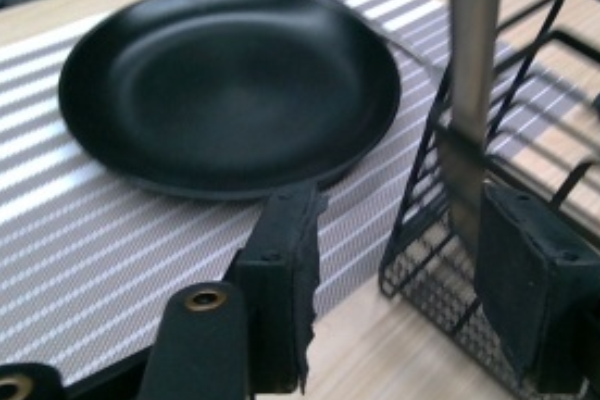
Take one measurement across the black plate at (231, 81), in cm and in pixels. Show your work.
Real size ≈ 20.5 cm
Edge pixels: (59, 91), (398, 91)
Size in pixels = 398 - 59 = 339 px
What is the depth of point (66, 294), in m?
0.231
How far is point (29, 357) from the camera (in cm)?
21.2
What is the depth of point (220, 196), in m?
0.244
